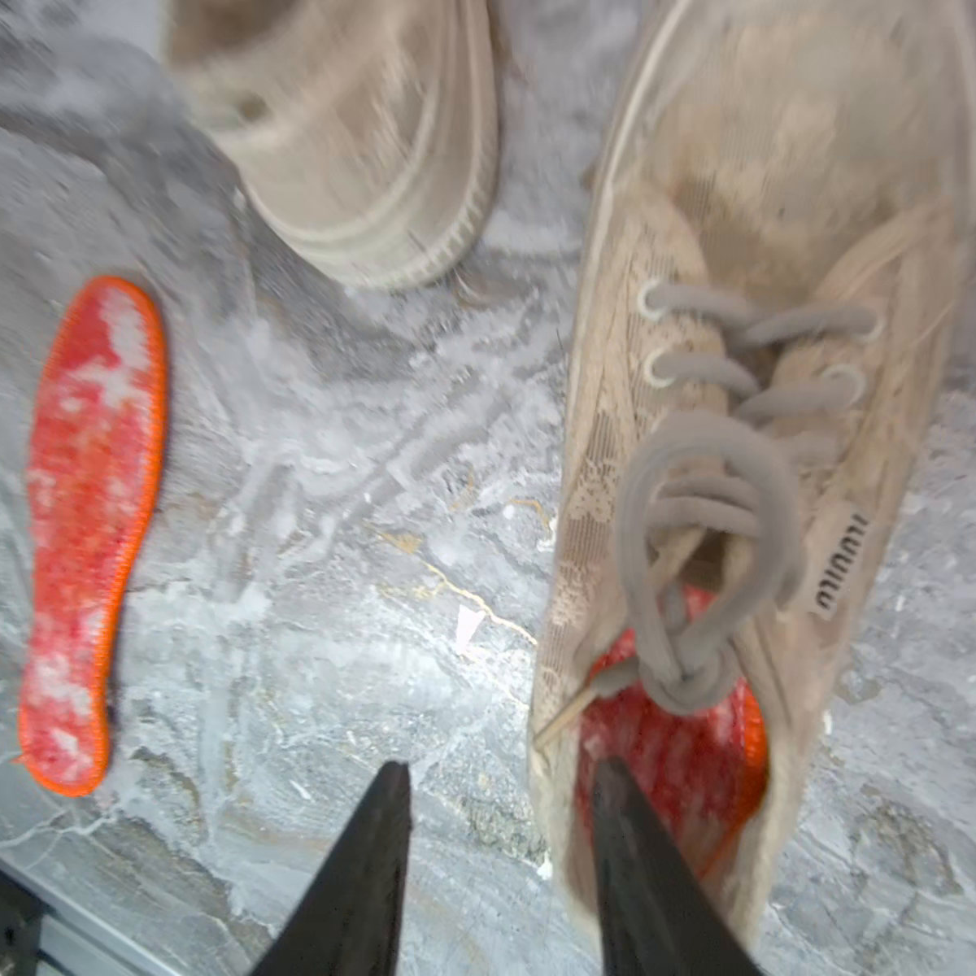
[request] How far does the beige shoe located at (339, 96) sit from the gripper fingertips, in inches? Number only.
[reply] 5.8
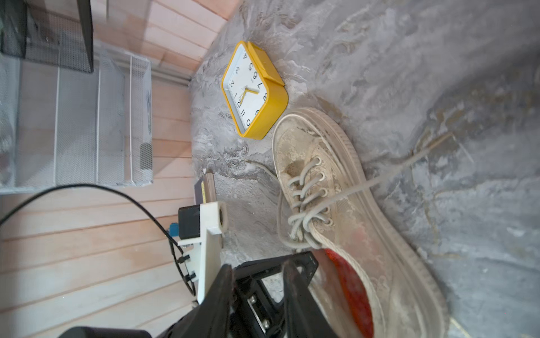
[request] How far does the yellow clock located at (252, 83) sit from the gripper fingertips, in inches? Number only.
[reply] 11.8
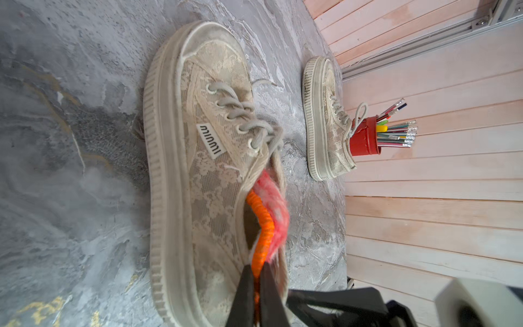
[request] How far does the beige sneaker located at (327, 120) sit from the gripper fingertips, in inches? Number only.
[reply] 13.2
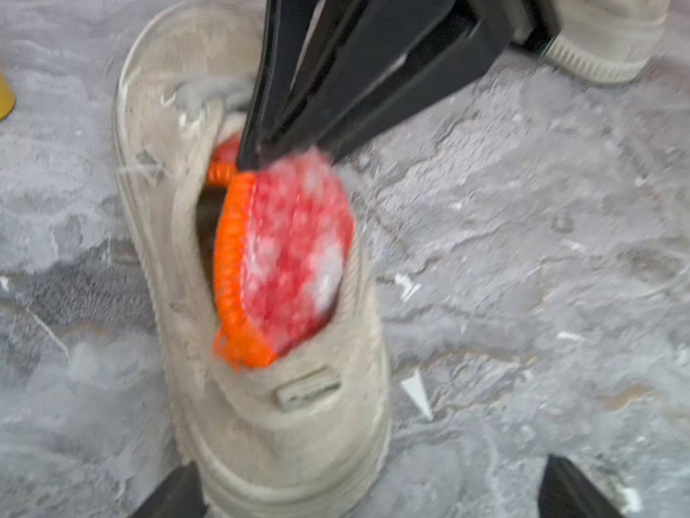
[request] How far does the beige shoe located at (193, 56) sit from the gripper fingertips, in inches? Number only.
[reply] 8.3
